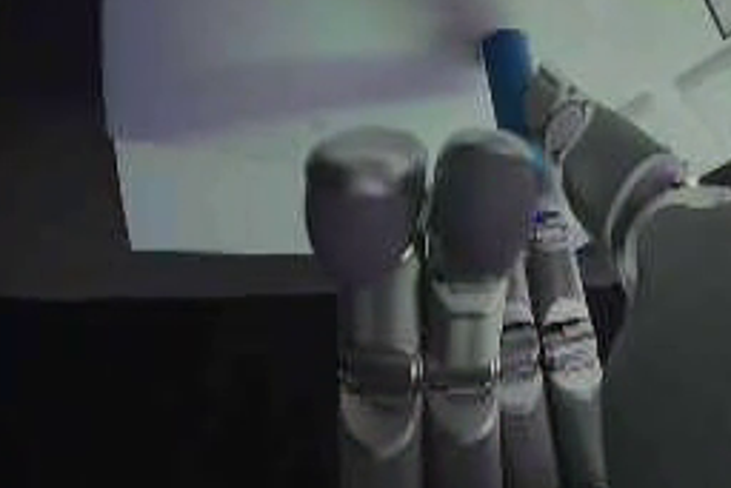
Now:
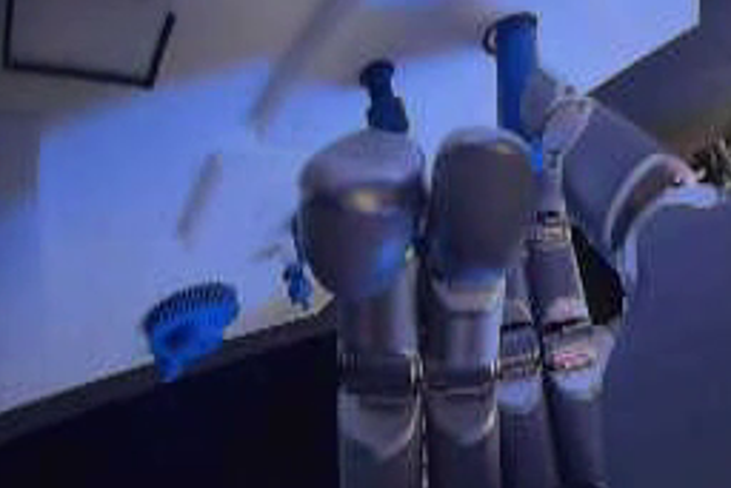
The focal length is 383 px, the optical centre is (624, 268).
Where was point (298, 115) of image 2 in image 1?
[705, 90]
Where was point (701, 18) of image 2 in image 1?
out of view
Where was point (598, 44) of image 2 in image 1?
out of view
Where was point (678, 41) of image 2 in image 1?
out of view
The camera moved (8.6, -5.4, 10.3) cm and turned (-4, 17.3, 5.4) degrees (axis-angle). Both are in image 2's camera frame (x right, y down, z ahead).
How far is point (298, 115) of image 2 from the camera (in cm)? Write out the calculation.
Same point in image 1: (705, 90)
Lens distortion: too large to triangulate
Depth: about 9.8 cm
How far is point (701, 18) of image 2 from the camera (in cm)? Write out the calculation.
Same point in image 1: out of view, so can't triangulate
Depth: about 21.8 cm
